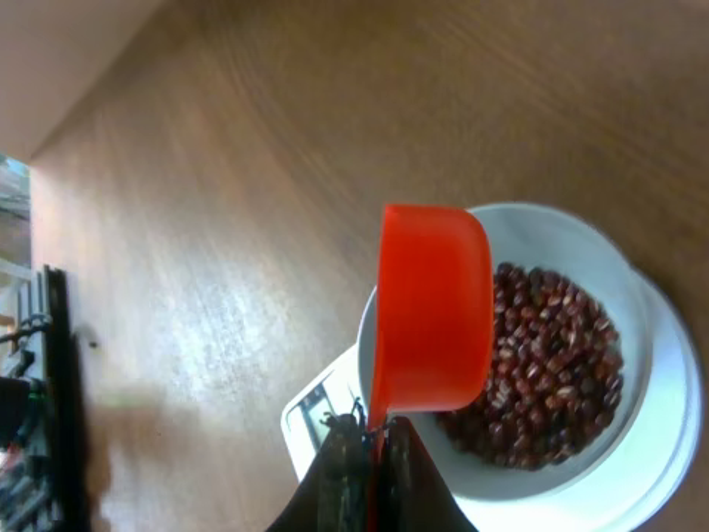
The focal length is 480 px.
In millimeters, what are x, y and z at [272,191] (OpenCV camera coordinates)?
(-74, -68, 442)

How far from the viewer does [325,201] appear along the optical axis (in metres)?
0.398

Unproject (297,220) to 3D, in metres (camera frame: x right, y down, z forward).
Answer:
(-0.047, -0.038, 0.407)

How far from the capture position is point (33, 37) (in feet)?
2.478

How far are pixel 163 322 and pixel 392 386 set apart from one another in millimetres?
400

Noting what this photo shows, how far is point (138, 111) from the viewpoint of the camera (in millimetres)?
679

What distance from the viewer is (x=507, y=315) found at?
22.1 cm

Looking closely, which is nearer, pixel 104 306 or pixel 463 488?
pixel 463 488

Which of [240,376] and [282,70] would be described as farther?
[282,70]

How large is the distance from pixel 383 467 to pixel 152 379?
1.333ft

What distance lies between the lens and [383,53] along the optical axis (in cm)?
43.1

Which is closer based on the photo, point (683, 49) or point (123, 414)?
point (683, 49)

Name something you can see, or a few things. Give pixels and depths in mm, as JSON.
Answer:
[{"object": "bowl", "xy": [548, 370], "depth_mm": 198}, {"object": "scoop", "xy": [429, 309], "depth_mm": 108}]

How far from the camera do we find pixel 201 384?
0.397m

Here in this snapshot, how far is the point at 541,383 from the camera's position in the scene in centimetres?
19.7

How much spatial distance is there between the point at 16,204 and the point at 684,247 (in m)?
2.861

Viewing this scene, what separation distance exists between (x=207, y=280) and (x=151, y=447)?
14.7 cm

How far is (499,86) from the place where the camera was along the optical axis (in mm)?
343
